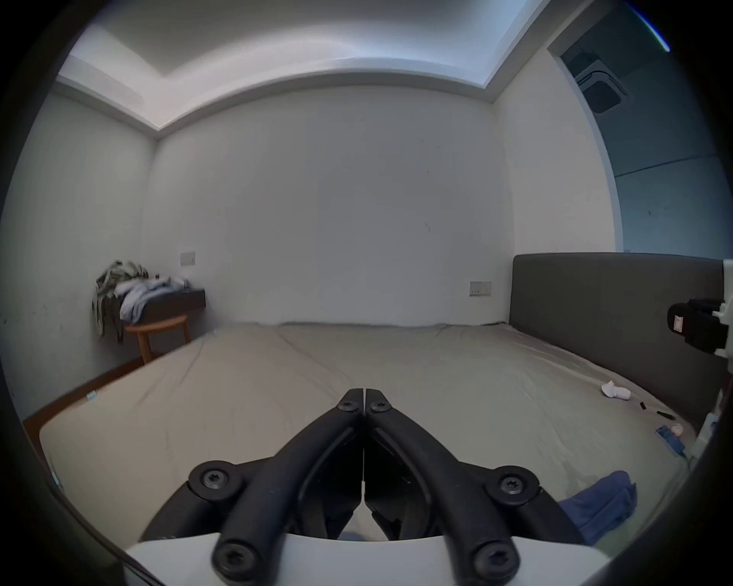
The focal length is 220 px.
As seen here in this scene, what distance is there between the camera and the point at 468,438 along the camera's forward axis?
410 mm

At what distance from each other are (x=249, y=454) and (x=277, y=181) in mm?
1487

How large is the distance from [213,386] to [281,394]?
254mm

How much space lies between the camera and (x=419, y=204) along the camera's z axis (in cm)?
129.1

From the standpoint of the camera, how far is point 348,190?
4.199ft

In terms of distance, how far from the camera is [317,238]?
131.7 cm

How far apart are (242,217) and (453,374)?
1.546 meters

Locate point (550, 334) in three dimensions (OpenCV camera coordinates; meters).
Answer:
(1.014, 0.222, 0.910)

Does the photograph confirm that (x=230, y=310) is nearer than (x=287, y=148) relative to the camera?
No

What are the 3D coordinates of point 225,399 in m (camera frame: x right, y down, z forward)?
(-0.429, 0.320, 0.521)

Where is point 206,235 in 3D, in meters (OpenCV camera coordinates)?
(-1.197, -0.436, 1.298)

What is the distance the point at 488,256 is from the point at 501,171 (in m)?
0.685

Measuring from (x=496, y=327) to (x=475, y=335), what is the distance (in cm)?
29.2

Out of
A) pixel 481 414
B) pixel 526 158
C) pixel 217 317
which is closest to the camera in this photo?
pixel 481 414

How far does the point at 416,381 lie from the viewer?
70.2 cm

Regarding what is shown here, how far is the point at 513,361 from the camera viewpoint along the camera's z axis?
2.563 ft

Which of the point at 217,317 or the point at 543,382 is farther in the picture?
the point at 217,317

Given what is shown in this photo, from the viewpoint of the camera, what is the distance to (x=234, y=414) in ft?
1.525

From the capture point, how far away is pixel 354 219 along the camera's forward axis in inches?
51.34

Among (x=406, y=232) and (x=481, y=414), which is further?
(x=406, y=232)

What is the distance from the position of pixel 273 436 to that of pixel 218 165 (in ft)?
5.970

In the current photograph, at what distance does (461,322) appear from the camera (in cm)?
139.3

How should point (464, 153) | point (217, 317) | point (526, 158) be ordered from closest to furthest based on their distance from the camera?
point (526, 158)
point (464, 153)
point (217, 317)
